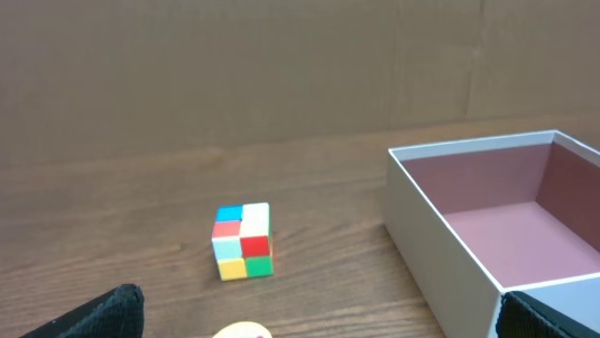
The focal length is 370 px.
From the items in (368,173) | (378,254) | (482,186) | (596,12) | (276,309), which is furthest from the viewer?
(596,12)

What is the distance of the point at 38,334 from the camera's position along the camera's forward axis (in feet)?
0.23

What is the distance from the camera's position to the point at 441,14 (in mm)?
554

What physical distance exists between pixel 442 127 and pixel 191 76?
1.393 ft

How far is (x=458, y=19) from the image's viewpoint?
1.839ft

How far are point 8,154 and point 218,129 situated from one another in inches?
12.47

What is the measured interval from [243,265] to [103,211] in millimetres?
234

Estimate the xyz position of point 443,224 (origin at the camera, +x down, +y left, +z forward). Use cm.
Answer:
(3.9, -10.2, 25.1)

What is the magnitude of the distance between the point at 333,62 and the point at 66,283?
44.3 centimetres

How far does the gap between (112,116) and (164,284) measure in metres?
0.33

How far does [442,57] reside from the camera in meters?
0.59

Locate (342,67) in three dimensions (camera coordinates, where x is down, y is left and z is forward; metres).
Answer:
(-0.159, -0.068, 0.575)

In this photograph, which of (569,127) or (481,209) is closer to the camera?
(481,209)

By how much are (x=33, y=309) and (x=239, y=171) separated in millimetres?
278

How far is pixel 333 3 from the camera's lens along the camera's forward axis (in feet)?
1.74

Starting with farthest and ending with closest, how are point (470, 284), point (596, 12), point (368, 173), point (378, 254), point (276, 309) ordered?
point (596, 12), point (368, 173), point (378, 254), point (276, 309), point (470, 284)

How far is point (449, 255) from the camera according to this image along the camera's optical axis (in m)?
0.25

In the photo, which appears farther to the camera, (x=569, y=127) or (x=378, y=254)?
(x=569, y=127)

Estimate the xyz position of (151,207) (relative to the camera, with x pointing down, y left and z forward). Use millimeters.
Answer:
(48, 183, 464)

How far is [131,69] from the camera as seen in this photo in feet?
1.78

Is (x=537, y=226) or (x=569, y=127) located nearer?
(x=537, y=226)

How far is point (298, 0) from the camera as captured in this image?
0.52m

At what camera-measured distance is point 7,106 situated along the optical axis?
547 mm
